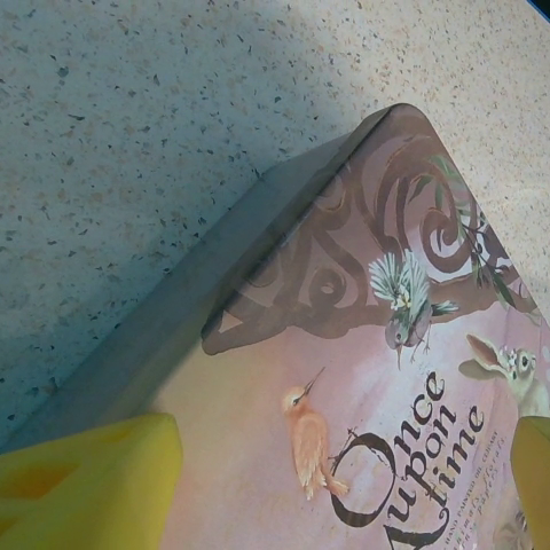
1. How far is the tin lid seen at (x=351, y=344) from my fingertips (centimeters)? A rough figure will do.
approx 4 centimeters
